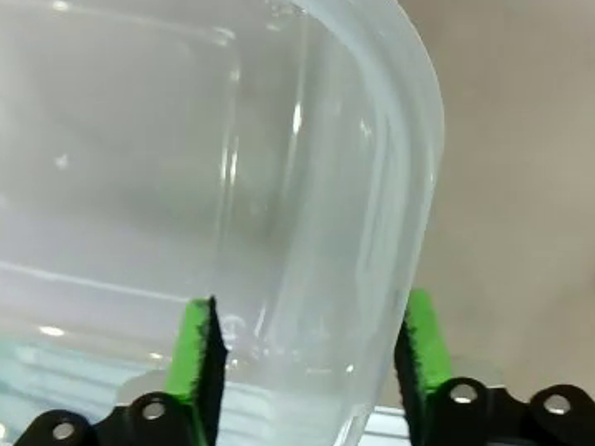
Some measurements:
Question: For the log: distance between point column 251, row 292 and point column 446, row 161, in inches?
Answer: 3.5 in

Question: For the log: distance between point column 93, row 125 and point column 280, row 213, in inches?
Answer: 2.8 in

Question: For the log: distance between point column 559, row 274 and point column 556, row 82, in inches?
Answer: 3.1 in

Question: Which one is closer to the lens, point column 251, row 292 or point column 93, row 125, in this image?
Answer: point column 93, row 125

